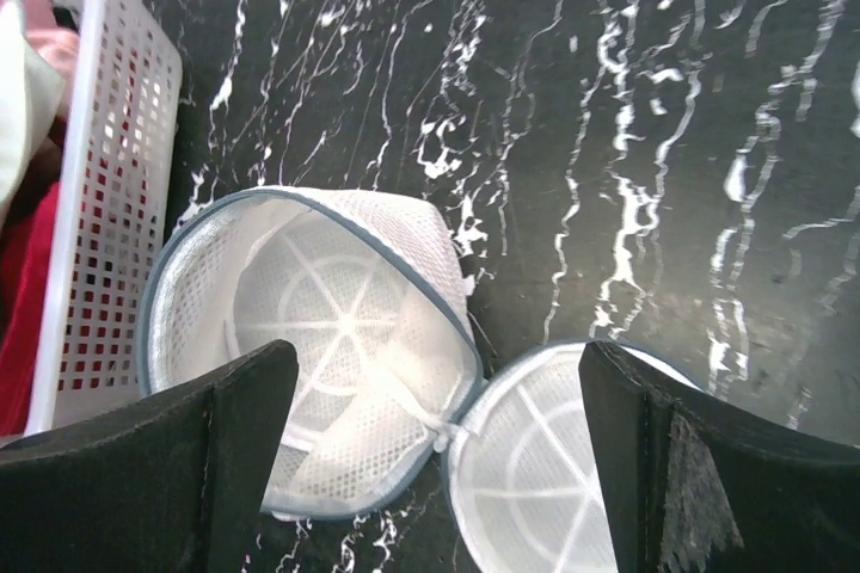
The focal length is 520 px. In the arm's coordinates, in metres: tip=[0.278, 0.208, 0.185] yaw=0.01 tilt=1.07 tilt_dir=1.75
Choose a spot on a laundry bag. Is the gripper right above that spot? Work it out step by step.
Laundry bag: at (321, 269)
Spot straight below the gripper: (525, 365)
Error right in the image ≈ -0.130 m
Error up in the image ≈ 0.063 m
Image right, in the arm's axes = (cos(yaw), sin(yaw)) = (cos(0.01), sin(0.01)) = (1.000, 0.010)
Image up, in the arm's axes = (-sin(yaw), cos(yaw)) = (-0.010, 1.000)
Move = error right × image right + error up × image up = -0.130 × (1.000, 0.010) + 0.063 × (-0.010, 1.000) = (-0.131, 0.062) m
New position = tip + move = (0.278, 0.208) + (-0.131, 0.062) = (0.147, 0.270) m
Distance to move = √((-0.131)² + 0.062²) = 0.145 m
Lined up (within 0.02 m)? 0.145 ≥ 0.02, so no
